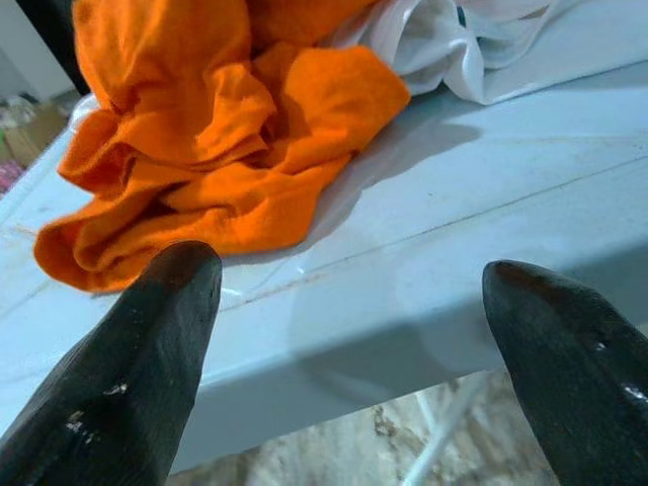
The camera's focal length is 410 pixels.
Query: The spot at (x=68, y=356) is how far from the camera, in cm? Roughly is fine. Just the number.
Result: 6
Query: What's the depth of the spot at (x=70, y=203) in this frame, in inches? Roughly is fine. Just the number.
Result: 12
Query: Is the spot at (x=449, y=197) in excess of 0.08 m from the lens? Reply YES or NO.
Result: YES.
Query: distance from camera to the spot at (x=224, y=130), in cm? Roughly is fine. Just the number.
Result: 18
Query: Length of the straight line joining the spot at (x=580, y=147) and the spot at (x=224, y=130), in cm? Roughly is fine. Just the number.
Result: 15
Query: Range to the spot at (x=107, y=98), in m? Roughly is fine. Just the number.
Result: 0.19
